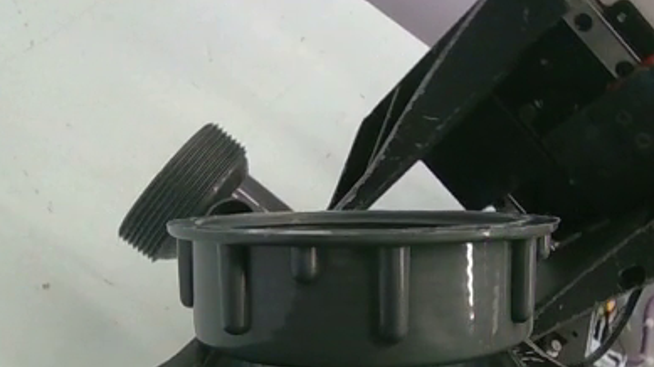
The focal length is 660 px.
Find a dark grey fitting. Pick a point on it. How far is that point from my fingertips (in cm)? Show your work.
Where the fingertips would meet: pixel (362, 302), depth ≈ 14.9 cm
Dark grey fitting: pixel (333, 290), depth ≈ 9.9 cm
Ahead = object depth - fingertip depth = 9.9 - 14.9 = -5.0 cm
Right of the fingertips ≈ -0.4 cm
Down from the fingertips ≈ -0.8 cm
Straight-line distance = √(ahead² + right² + down²) = √((-5.0)² + (-0.4)² + (-0.8)²) = 5.1 cm
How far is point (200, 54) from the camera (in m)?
0.581
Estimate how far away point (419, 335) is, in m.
0.102
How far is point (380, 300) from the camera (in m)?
0.099
